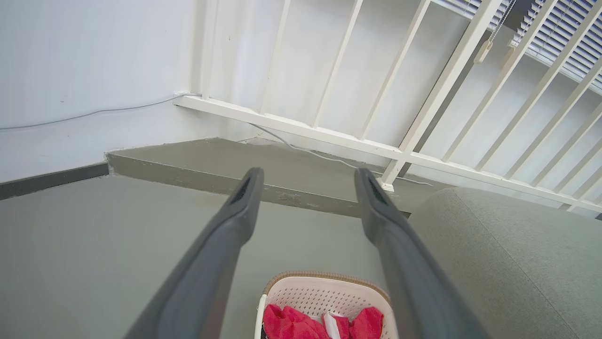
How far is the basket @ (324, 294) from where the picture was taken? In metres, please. around 0.490 metres
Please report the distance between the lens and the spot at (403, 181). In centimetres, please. around 108.5 centimetres
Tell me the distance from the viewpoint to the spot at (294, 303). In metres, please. around 0.491 metres
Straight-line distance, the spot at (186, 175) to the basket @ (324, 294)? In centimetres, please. around 52.9 centimetres
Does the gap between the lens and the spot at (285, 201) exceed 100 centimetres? no
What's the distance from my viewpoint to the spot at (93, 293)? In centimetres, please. around 43.4 centimetres
